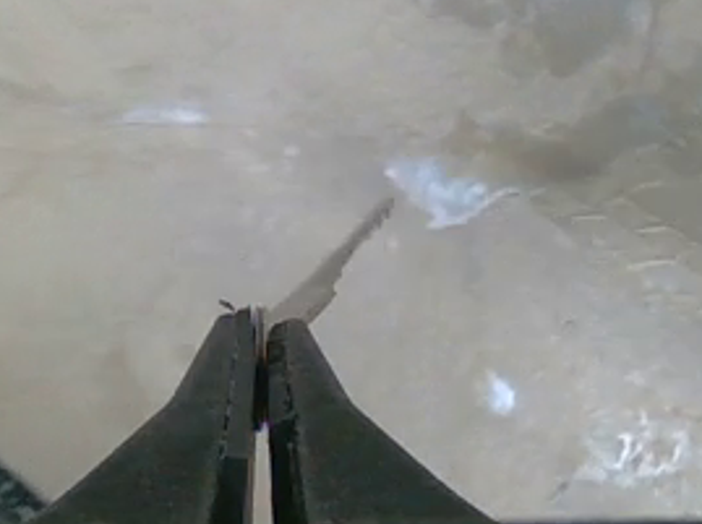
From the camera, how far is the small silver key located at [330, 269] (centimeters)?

Approximately 24.0 cm.

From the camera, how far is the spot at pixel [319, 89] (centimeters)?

It's roughly 22.9 cm from the lens.

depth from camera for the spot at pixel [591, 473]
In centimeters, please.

Its depth is about 22.9 cm.

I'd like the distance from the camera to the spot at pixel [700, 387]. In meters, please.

It's roughly 0.216 m from the lens.

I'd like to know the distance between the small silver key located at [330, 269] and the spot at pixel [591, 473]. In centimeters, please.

Around 7.4 cm, point to point.

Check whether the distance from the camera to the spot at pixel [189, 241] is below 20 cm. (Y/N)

N

